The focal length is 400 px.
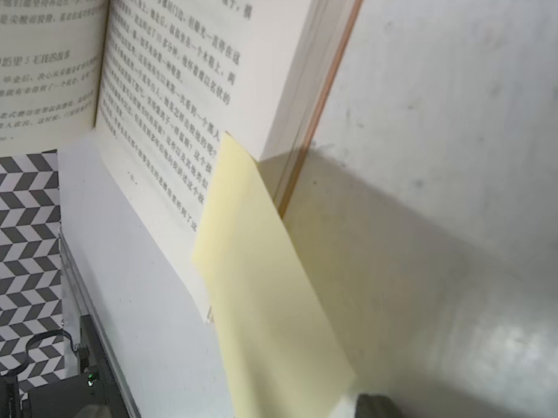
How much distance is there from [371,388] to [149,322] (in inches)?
5.83

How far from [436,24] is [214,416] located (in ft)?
0.49

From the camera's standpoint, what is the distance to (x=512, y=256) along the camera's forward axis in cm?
7.6

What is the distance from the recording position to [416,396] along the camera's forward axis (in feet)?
0.31

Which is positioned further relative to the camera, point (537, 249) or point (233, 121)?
point (233, 121)

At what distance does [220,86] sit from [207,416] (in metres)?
0.13

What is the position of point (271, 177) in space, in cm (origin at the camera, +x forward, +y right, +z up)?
(11.3, -0.3, 0.8)

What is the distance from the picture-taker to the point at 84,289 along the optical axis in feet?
1.29

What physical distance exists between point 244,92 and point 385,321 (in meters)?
0.06

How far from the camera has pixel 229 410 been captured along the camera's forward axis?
155 millimetres

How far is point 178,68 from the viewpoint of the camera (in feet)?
0.44

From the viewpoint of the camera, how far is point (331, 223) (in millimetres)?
103

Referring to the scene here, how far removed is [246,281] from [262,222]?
18 mm

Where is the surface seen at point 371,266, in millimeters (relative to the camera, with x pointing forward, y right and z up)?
(97, 19, -11)

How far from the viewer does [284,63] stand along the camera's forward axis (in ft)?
0.32

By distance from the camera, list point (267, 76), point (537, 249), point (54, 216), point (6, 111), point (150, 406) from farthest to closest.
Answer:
point (54, 216) > point (150, 406) > point (6, 111) > point (267, 76) > point (537, 249)

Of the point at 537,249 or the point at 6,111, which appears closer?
the point at 537,249

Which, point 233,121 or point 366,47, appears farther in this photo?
point 233,121

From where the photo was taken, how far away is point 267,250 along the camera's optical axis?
0.11 m

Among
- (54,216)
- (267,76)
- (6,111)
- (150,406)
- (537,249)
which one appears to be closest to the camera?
(537,249)

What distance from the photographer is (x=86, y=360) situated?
36.9cm

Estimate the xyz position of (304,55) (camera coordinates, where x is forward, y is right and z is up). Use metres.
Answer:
(0.096, 0.005, 0.034)

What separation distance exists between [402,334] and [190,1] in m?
0.10
